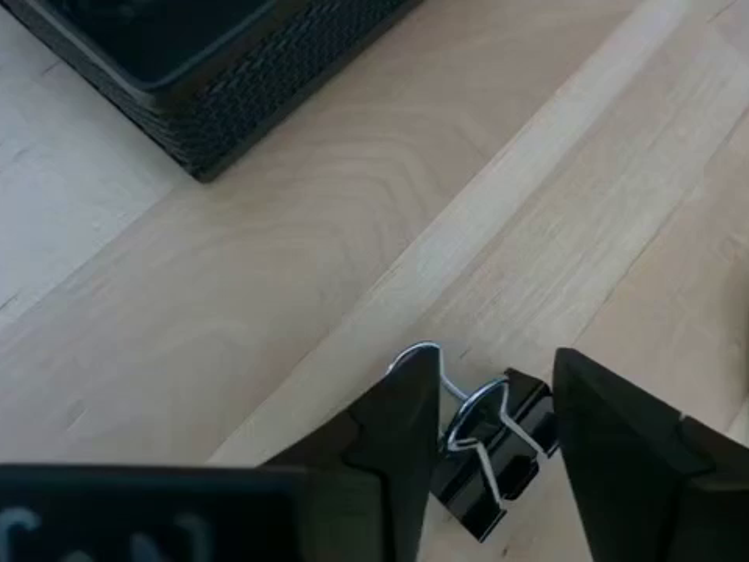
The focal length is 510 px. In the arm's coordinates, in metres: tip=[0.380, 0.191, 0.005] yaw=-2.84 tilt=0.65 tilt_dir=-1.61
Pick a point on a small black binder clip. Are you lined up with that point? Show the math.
Small black binder clip: pixel (492, 467)
Where the gripper would land if lowered straight down: (476, 379)
Gap right in the image ≈ 0.004 m
Gap up in the image ≈ -0.020 m
Image right, in the arm's axes = (cos(yaw), sin(yaw)) = (cos(-2.84), sin(-2.84)) = (-0.955, -0.297)
Image up, in the arm's axes = (-sin(yaw), cos(yaw)) = (0.297, -0.955)
Move = gap right × image right + gap up × image up = 0.004 × (-0.955, -0.297) + (-0.020) × (0.297, -0.955) = (-0.010, 0.018) m
Target = tip + move = (0.380, 0.191) + (-0.010, 0.018) = (0.370, 0.209) m
Length of the move = √((-0.010)² + 0.018²) = 0.021 m
Lined up (within 0.02 m)? 0.021 ≥ 0.02, so no
